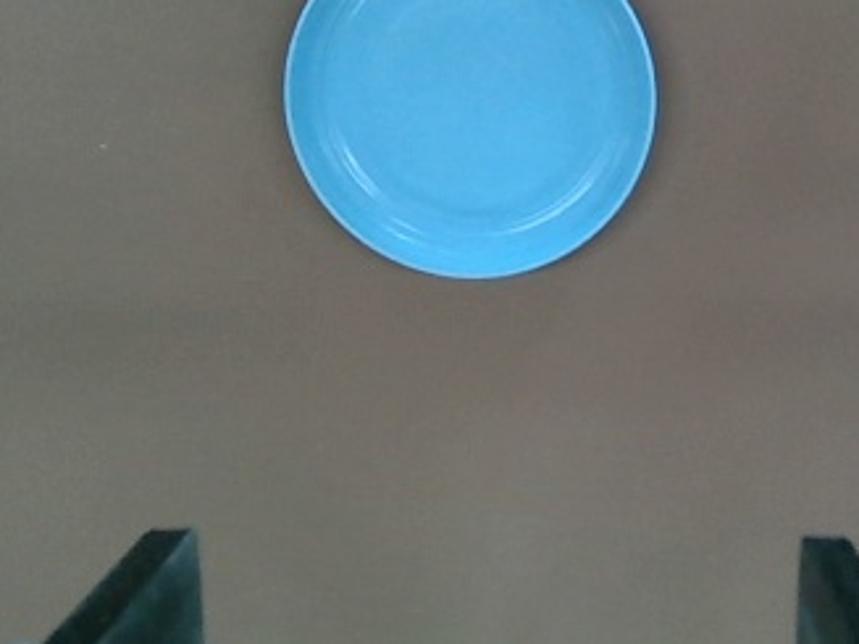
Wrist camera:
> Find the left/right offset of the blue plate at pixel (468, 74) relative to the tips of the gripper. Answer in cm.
Left by 4.5 cm.
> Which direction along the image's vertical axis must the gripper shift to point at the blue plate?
Up.
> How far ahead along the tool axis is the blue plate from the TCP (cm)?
Around 41.3 cm.
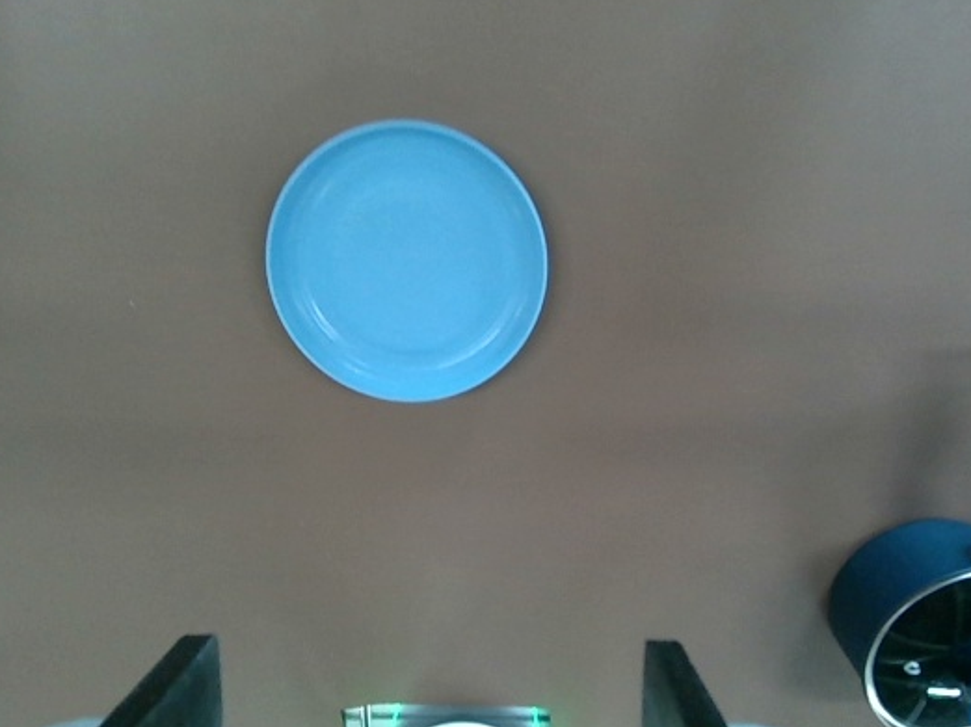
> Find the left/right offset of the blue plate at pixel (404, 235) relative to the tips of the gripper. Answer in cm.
Left by 4.5 cm.
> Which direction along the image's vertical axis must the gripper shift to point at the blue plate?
Up.
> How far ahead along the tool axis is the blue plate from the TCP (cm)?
Around 37.6 cm.
